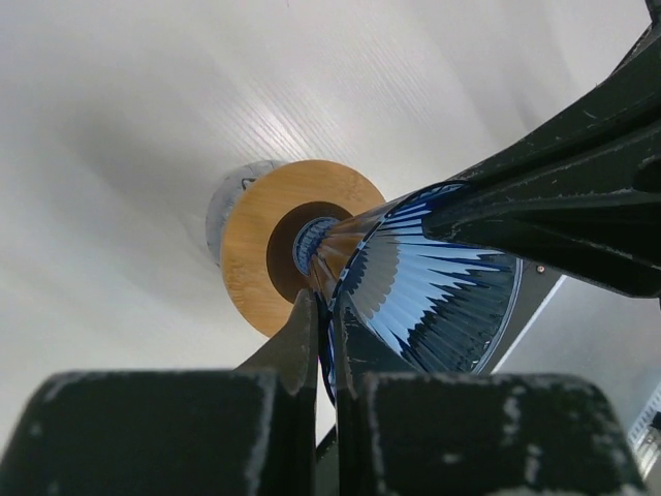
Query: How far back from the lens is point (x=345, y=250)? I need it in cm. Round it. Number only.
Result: 14
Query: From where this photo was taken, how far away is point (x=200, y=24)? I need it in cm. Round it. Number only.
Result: 31
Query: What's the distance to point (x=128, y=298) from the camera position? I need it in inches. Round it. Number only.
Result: 12
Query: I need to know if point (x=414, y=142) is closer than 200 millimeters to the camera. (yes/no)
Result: No
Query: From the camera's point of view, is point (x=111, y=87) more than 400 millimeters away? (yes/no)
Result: No
